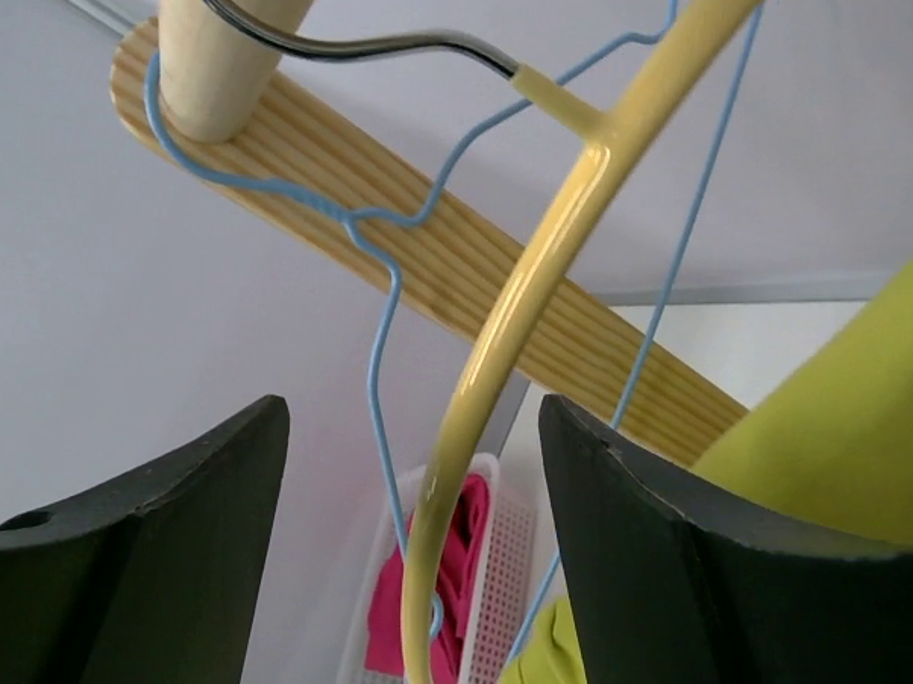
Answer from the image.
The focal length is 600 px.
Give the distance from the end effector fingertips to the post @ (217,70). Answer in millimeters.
Close to 101 mm.
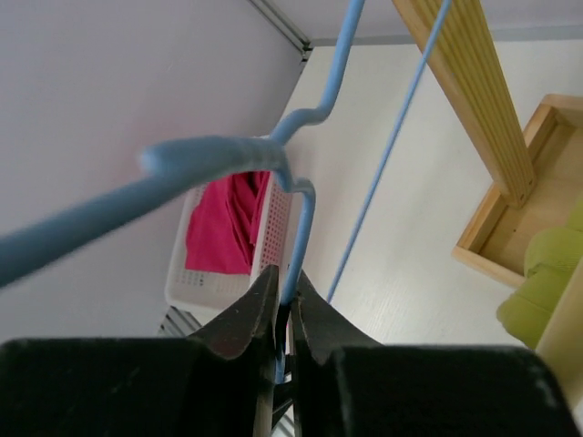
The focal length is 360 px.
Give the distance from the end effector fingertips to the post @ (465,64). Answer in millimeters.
Close to 208 mm.
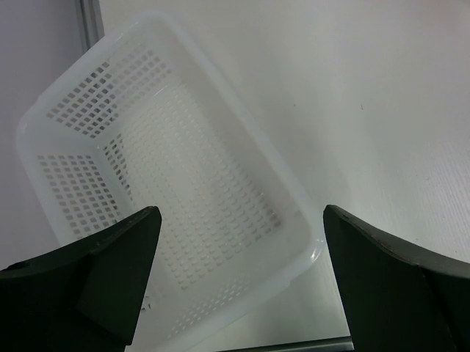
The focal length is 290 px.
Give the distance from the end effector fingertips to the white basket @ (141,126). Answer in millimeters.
Close to 340 mm.
